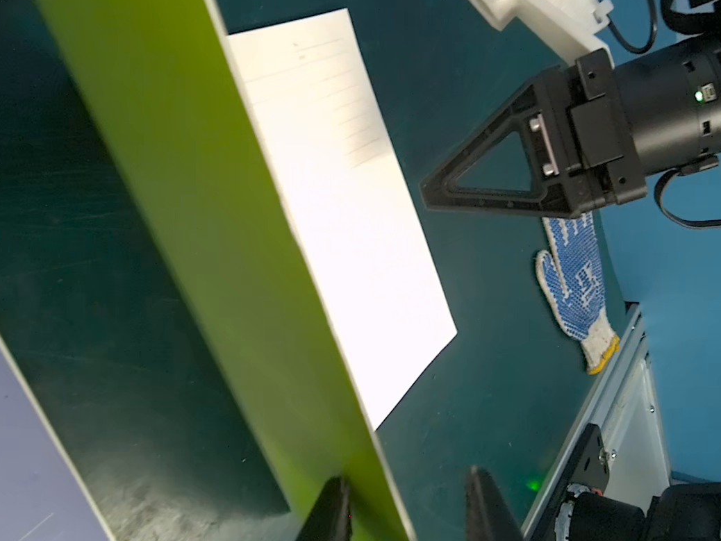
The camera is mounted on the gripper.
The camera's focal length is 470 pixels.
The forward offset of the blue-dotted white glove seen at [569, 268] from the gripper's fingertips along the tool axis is 33.1 centimetres.
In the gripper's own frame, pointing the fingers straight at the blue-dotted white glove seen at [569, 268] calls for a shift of 15.9 centimetres to the right and 17.6 centimetres down.
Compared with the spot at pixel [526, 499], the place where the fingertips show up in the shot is higher.
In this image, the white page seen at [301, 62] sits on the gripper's left.
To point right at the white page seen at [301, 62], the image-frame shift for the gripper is up.
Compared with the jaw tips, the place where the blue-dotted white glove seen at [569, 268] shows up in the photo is higher.
